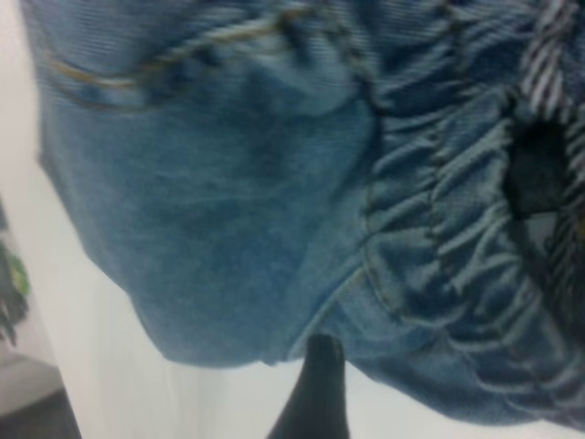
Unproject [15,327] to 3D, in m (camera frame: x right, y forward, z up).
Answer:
(-1.137, 2.340, -0.431)

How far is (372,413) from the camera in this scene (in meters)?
0.27

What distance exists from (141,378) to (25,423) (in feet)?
6.01

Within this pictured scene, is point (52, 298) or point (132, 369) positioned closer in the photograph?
point (132, 369)

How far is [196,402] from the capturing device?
0.46 m

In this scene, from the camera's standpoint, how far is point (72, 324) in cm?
74.2

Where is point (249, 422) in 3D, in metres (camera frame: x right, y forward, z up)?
(-0.026, 0.387, -0.138)

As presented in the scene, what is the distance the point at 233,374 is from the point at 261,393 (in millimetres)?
37

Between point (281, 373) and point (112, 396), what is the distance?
416 millimetres

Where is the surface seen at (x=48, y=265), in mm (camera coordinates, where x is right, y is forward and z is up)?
(-322, 756, -55)

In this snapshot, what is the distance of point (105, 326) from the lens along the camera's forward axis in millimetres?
617

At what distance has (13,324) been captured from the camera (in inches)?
91.52

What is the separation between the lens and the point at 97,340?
66.3 centimetres

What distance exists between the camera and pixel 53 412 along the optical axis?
2.10 metres

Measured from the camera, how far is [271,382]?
0.35 metres

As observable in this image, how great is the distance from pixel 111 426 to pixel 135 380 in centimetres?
18.1

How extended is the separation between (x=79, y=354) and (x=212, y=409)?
39.6 centimetres

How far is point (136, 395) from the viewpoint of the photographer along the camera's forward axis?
591 millimetres

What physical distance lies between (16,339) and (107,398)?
1.96 meters
